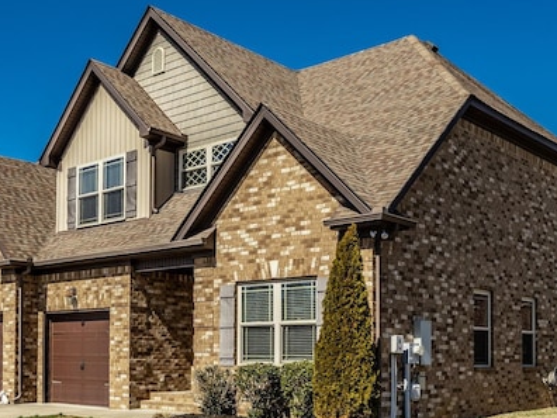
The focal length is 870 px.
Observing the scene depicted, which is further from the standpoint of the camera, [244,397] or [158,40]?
[158,40]

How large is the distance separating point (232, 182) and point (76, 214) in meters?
7.32

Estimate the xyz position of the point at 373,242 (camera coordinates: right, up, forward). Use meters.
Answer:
(1.61, -0.57, 14.80)

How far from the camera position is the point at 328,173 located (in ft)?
50.5

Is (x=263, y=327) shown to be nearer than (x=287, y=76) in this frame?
Yes

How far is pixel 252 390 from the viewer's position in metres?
15.7

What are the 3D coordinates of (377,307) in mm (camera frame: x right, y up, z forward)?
(1674, -1663, 14726)

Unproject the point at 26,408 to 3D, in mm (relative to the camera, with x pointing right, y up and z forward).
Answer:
(-5684, -4496, 19446)

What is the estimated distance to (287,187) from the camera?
53.8 feet

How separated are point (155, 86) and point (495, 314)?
10.4m

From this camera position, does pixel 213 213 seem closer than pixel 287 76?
Yes

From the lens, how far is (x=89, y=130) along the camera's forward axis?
22.9 metres

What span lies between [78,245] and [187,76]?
5022 mm

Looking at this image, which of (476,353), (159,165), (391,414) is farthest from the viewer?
(159,165)

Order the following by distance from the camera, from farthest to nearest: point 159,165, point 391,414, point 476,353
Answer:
1. point 159,165
2. point 476,353
3. point 391,414

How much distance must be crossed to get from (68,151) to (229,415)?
10.2 m

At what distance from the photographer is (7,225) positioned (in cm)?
2286

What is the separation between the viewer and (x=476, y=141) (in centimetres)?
1813

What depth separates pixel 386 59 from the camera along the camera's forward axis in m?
22.2

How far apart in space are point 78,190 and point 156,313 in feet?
16.1

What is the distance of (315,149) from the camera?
52.2ft

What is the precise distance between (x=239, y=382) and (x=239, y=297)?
69.9 inches

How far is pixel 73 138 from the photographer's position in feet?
76.7
